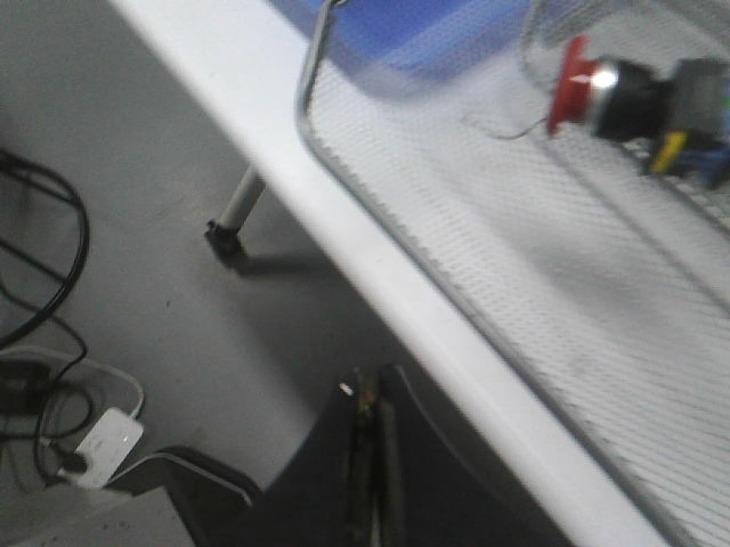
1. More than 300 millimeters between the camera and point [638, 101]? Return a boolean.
False
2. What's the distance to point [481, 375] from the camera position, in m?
0.262 meters.
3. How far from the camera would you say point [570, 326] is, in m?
0.271 meters.
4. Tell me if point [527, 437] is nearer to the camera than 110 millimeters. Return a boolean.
False
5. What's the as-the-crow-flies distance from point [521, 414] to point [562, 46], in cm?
23.4 centimeters.
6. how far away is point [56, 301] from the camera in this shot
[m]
1.076 meters.
